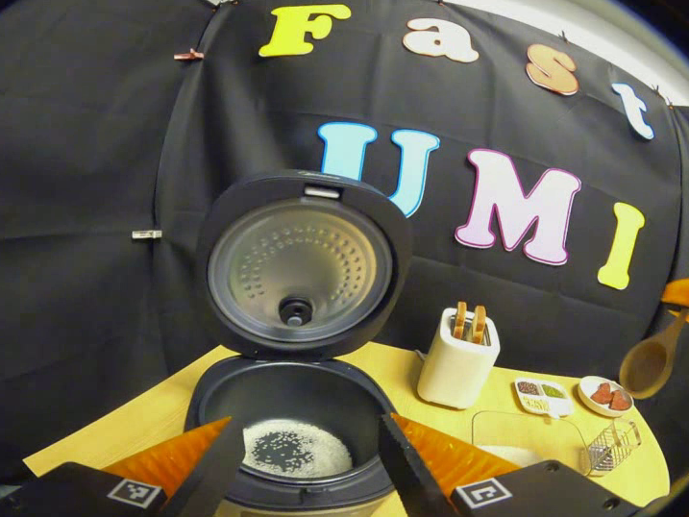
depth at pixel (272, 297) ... 333 millimeters
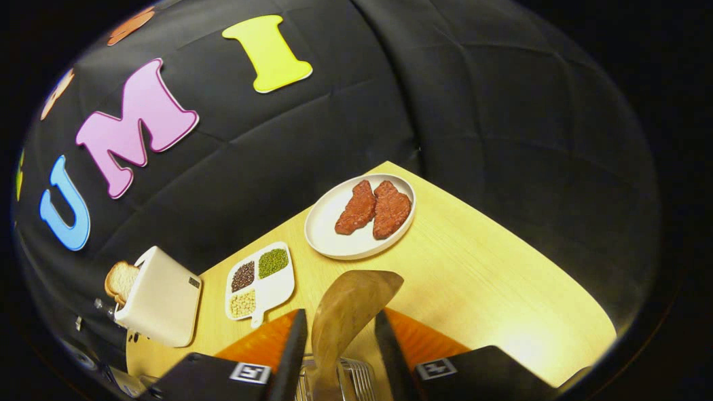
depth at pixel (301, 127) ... 541 millimeters
